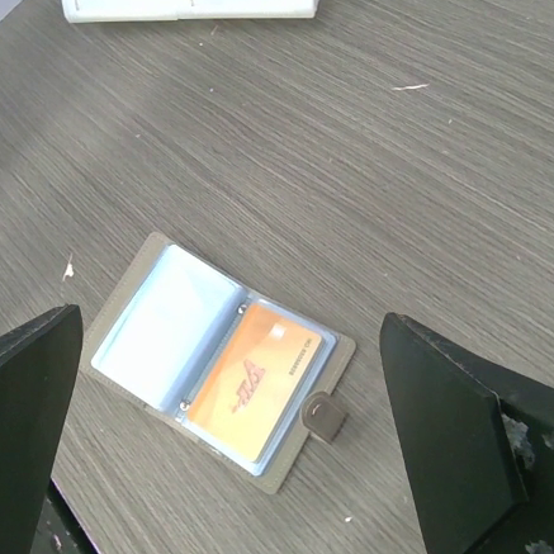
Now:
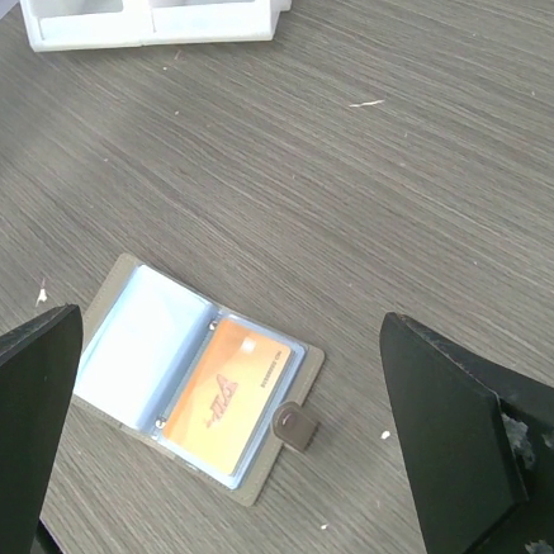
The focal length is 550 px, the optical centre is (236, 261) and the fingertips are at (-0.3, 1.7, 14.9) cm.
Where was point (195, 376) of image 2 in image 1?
[222, 360]
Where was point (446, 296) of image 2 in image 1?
[486, 290]
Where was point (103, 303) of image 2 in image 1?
[131, 282]
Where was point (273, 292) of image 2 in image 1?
[304, 278]
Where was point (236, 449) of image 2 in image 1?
[261, 436]
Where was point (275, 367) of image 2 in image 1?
[305, 354]
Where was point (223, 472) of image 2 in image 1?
[247, 458]
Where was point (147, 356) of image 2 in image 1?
[174, 338]
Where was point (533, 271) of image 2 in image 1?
out of view
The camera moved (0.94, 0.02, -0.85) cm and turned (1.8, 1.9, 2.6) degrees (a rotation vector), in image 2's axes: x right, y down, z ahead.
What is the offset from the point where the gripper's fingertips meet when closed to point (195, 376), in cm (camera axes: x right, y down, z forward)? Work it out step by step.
Match in image 1: (222, 360)
Lens distortion: small
Without the rotation = (222, 360) rotated by (-1.8, -1.9, -2.6) degrees = (209, 379)
Shift in x = 209 - 195 = 14 px
Pixels from centre = 209 - 236 = -27 px
Depth = (focal length * move right - pixels from centre * move ahead) / shift = (550 * 0.94 - (-27) * (-0.85)) / 14 = (517 - 22.95) / 14 = 494.05 / 14 = 35.3 cm
Right of the camera = (x - centre x) * depth / focal length = (195 - 236) * 35.3 / 550 = -2.6 cm
Down from the camera = (y - centre y) * depth / focal length = (376 - 261) * 35.3 / 550 = 7.4 cm
From the fingertips = (right, down, depth) - fingertips = (-2.6, 7.4, 35.3) - (-0.3, 1.7, 14.9) = (-2.3, 5.7, 20.4) cm
Between the fingers? no
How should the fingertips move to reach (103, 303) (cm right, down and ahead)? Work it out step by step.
Match in image 1: (131, 282)
Lens distortion: small, but the point shifts too little to triangulate reliably
Depth by eye ≈ 37.1 cm
Right of the camera = (x - centre x) * depth / focal length = (103 - 236) * 37.1 / 550 = -9.0 cm
Down from the camera = (y - centre y) * depth / focal length = (303 - 261) * 37.1 / 550 = 2.8 cm
From the fingertips = (right, down, depth) - fingertips = (-9.0, 2.8, 37.1) - (-0.3, 1.7, 14.9) = (-8.7, 1.1, 22.2) cm
Between the fingers? no
